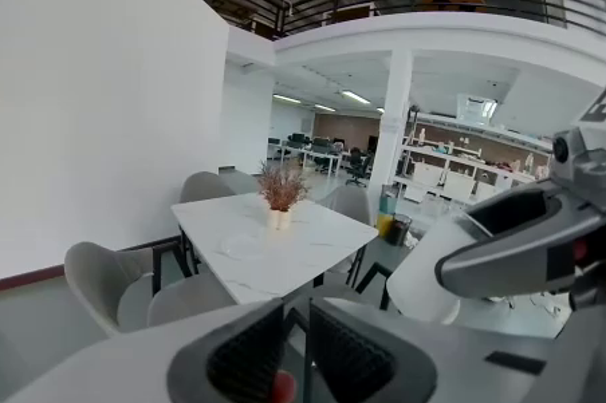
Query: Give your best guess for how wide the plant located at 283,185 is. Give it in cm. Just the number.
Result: 17.4
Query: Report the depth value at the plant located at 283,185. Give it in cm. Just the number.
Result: 71.9
